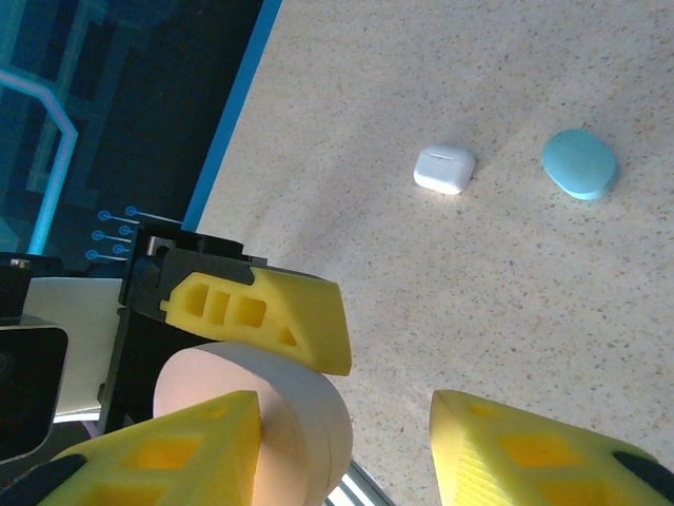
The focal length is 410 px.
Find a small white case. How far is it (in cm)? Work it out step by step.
Pixel: (443, 169)
Endpoints: (418, 159), (470, 176)
Size in the image = √((470 - 418)² + (176 - 159)²) = 55 px
True size ≈ 5.6 cm
Distance from the camera = focal length · true size / size in the image = 410 · 5.6 / 55 = 41.7 cm
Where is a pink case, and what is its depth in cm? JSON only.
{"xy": [300, 406], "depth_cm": 9.6}
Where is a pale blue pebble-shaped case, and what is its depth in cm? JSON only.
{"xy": [578, 163], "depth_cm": 31.3}
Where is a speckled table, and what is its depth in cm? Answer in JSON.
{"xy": [442, 306], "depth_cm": 39.7}
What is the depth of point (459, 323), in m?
0.383
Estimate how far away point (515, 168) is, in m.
0.372
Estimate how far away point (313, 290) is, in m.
0.129
